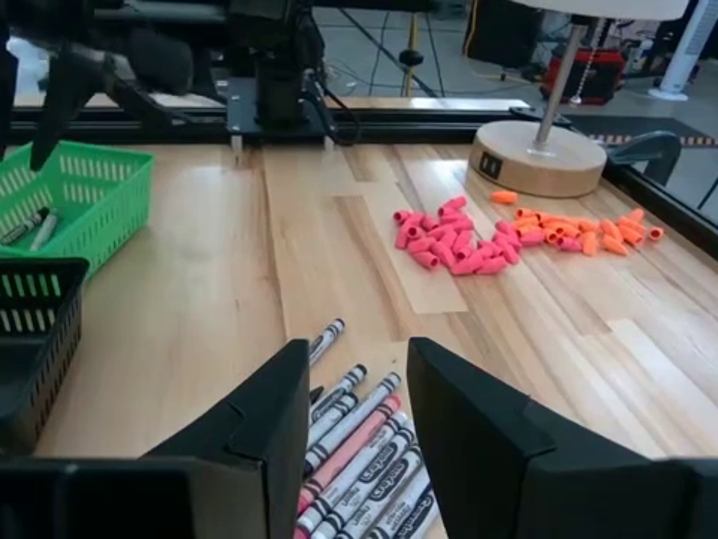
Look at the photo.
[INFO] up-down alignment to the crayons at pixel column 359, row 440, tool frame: down: 4 in
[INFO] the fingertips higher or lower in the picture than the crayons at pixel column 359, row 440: higher
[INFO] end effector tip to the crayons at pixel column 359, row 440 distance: 6 in
